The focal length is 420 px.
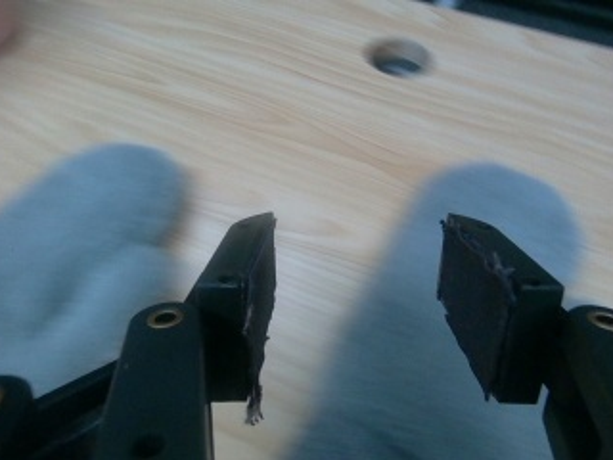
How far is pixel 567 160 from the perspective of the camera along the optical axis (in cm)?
25.3

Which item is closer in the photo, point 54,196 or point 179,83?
point 54,196

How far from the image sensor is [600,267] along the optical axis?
0.21 meters

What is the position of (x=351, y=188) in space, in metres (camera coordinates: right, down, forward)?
(0.026, -0.024, 0.241)

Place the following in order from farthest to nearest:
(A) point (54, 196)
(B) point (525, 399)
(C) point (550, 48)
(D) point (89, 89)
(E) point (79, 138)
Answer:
(C) point (550, 48) → (D) point (89, 89) → (E) point (79, 138) → (A) point (54, 196) → (B) point (525, 399)

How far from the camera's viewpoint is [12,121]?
10.84 inches

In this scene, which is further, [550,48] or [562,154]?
[550,48]

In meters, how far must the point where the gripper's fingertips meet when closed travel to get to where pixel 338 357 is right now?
0.09

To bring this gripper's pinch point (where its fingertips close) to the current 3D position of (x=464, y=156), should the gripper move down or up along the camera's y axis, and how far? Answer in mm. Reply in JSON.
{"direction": "up", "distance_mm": 52}

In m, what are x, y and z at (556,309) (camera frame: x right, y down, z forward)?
(0.042, 0.013, 0.069)

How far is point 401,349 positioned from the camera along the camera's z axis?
0.19 meters

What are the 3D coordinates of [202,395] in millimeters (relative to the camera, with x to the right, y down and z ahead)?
(-13, 21, 53)

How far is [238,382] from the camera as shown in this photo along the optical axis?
7.7cm

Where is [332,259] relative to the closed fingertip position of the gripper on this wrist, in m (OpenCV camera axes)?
(0.002, 0.009, 0.103)

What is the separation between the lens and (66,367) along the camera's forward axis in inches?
7.09

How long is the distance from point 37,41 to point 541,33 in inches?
15.76

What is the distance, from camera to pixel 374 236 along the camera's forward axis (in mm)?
223

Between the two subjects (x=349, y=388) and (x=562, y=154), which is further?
(x=562, y=154)

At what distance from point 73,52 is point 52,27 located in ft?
0.14

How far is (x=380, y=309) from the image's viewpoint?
0.20 m

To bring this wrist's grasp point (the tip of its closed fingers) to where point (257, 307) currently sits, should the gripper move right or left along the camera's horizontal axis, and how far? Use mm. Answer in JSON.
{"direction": "left", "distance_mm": 22}

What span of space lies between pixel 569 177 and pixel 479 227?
197 millimetres

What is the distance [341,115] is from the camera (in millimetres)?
277

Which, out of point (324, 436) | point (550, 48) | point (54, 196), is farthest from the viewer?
point (550, 48)

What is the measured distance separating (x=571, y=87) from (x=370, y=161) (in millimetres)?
169

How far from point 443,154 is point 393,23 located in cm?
15.0
